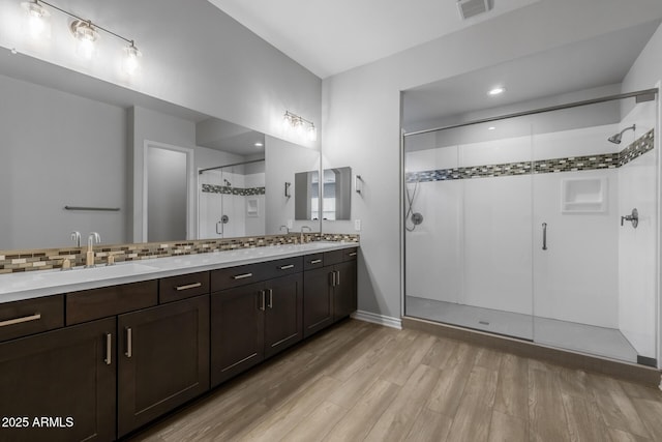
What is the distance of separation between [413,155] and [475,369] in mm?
2170

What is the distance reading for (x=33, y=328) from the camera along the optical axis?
1112 mm

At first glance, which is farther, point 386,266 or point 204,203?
point 386,266

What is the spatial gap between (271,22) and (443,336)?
11.4 feet

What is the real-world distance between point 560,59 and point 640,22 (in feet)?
1.68

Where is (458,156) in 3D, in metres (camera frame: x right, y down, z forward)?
(1.54, -0.77, 3.42)

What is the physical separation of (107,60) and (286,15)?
1527mm

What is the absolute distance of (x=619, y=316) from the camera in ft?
8.29

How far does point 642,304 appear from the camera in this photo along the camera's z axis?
221cm

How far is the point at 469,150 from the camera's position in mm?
3373

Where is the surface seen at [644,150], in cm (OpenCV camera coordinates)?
(244, -55, 220)

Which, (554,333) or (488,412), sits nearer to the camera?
(488,412)

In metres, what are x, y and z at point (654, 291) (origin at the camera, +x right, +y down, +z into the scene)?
(2.36, 0.51, 2.07)

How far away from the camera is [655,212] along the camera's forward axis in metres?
2.05

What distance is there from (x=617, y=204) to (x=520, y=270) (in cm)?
100

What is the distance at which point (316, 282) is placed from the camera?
2.69 metres

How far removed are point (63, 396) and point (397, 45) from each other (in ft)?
12.0

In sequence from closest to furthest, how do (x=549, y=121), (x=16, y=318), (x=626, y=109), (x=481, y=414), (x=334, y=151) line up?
(x=16, y=318), (x=481, y=414), (x=626, y=109), (x=549, y=121), (x=334, y=151)

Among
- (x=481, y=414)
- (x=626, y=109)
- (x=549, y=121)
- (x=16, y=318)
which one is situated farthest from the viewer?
(x=549, y=121)

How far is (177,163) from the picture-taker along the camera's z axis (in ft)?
7.44

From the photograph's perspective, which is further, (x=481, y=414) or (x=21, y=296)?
(x=481, y=414)

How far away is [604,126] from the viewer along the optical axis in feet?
8.46

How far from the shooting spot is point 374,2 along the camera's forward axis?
2.42m
